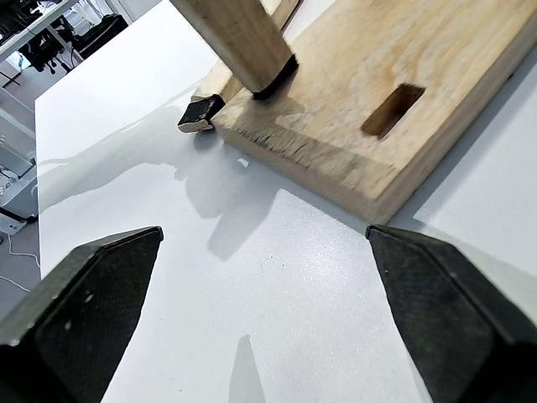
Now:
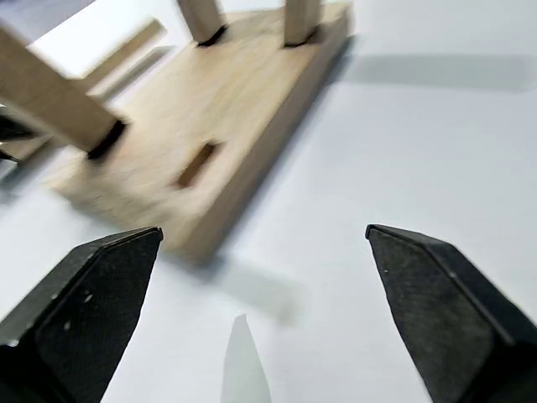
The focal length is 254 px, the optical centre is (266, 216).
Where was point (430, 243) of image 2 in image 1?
on the gripper
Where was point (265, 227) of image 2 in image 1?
[501, 172]
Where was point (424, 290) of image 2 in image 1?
on the gripper
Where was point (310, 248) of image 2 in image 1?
out of view
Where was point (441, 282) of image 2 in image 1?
on the gripper
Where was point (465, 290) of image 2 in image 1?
on the gripper
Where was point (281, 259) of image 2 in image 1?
[526, 216]
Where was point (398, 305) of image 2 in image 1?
on the gripper
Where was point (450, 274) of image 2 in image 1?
on the gripper
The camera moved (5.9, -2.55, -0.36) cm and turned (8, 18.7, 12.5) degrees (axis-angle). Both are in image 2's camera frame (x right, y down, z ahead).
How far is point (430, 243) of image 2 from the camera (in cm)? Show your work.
In image 1: it moves with the camera, so can't triangulate
Depth by eye ≈ 6.8 cm
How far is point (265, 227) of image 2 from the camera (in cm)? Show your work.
In image 1: (501, 172)
Lens distortion: small
Without the rotation = (501, 172) rotated by (-8, -18.7, -12.5) degrees = (369, 181)
Shift in x = 369 − 265 = 104 px
Pixels from centre = 369 − 266 = 103 px
Depth = (focal length × move right − pixels from centre × move ahead) / shift = (254 × 5.9 − 103 × (-0.36)) / 104 = (1498.6 − (-37.08)) / 104 = 1535.68 / 104 = 14.8 cm
